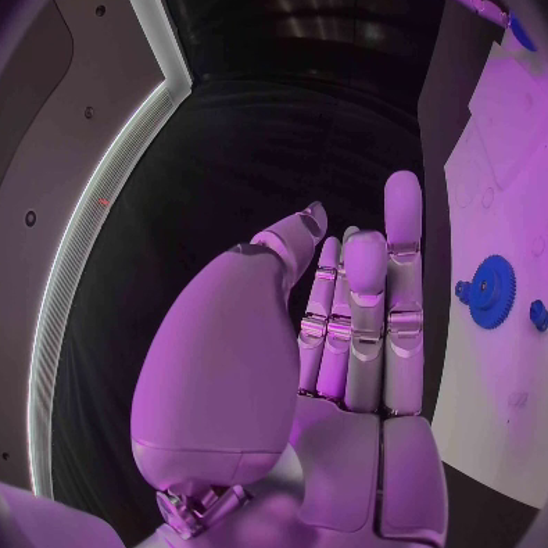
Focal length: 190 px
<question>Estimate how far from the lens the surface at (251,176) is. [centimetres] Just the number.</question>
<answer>70</answer>
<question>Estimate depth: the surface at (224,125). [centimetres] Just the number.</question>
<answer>86</answer>
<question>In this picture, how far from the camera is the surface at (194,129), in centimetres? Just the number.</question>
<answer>94</answer>
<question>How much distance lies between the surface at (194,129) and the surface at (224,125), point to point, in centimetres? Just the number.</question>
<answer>22</answer>
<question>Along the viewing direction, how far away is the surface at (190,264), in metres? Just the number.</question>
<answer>0.66</answer>
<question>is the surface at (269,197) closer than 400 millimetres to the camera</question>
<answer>No</answer>
